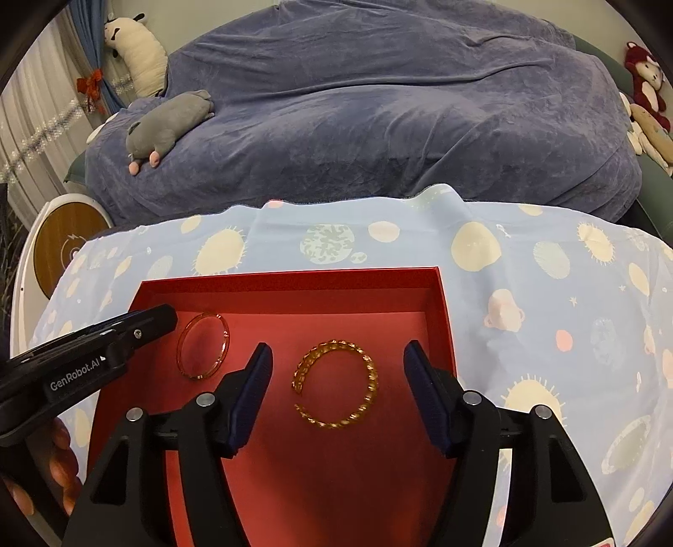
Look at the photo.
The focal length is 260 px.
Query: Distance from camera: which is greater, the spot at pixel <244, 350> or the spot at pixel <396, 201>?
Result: The spot at pixel <396, 201>.
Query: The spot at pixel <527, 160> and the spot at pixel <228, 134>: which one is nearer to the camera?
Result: The spot at pixel <527, 160>.
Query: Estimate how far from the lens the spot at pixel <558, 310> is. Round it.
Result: 16 centimetres.
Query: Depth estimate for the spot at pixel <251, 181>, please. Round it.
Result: 69 centimetres.
